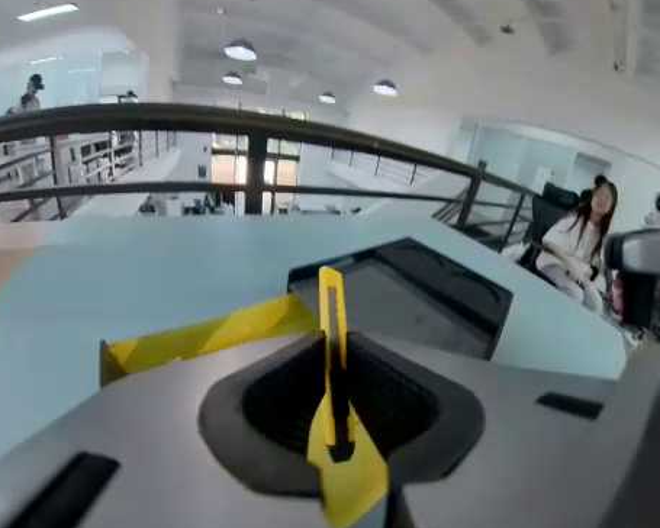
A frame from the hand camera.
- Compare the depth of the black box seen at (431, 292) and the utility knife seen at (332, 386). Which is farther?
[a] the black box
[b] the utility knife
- [a] the black box
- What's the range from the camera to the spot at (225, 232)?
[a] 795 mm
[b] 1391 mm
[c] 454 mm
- [c] 454 mm
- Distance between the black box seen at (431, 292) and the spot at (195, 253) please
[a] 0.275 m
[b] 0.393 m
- [b] 0.393 m
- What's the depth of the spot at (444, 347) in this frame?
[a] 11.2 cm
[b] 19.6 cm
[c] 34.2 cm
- [b] 19.6 cm
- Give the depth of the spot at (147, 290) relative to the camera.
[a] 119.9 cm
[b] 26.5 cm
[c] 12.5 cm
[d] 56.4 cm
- [b] 26.5 cm
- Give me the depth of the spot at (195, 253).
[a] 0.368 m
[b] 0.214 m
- [a] 0.368 m
